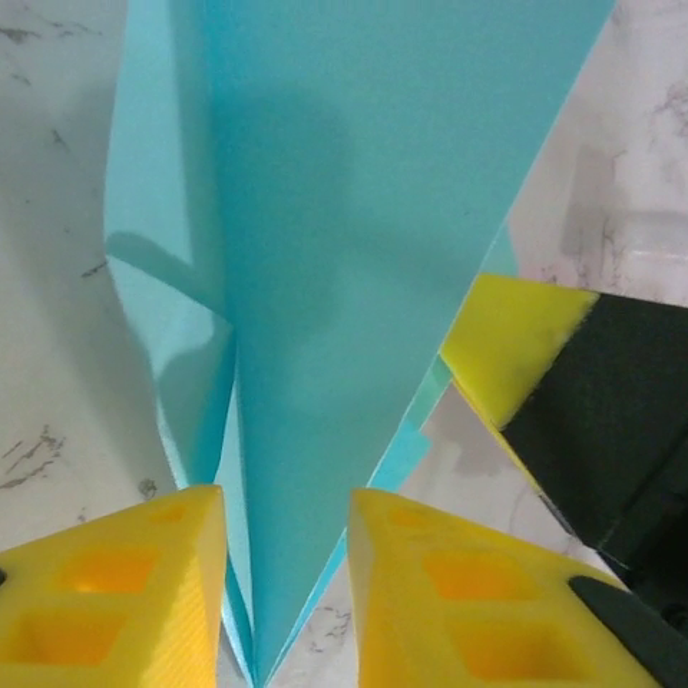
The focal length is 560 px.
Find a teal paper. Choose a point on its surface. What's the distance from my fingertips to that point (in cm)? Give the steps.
Where the fingertips would meet: at (287, 516), depth ~ 9.5 cm
Teal paper: at (320, 158), depth ~ 10.0 cm
Forward = object depth - fingertip depth = 10.0 - 9.5 = 0.5 cm
Right of the fingertips ~ 0.6 cm
Down from the fingertips ~ -6.2 cm
Total distance = sqrt(forward**2 + right**2 + down**2) = sqrt(0.5**2 + 0.6**2 + (-6.2)**2) = 6.2 cm
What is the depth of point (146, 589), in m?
0.060
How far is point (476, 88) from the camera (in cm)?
8.4
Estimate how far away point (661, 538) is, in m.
0.125
